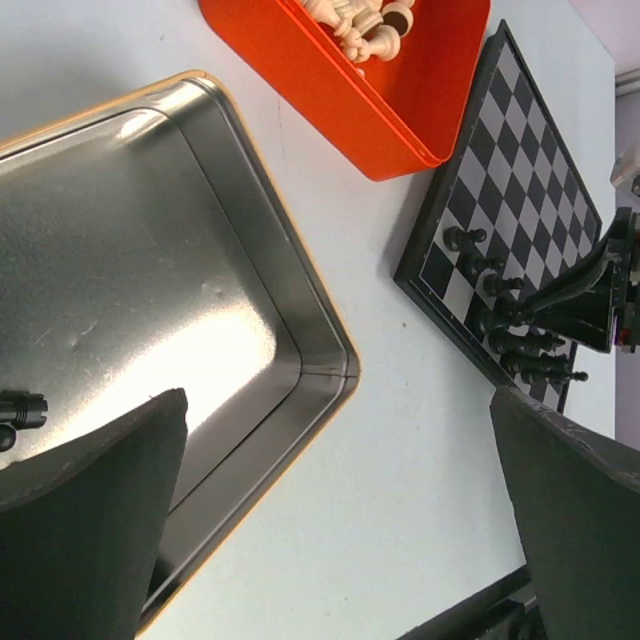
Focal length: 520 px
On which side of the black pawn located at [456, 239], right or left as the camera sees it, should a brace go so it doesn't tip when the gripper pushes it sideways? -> right
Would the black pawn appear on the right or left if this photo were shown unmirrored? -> right
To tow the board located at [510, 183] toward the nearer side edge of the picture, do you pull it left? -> no
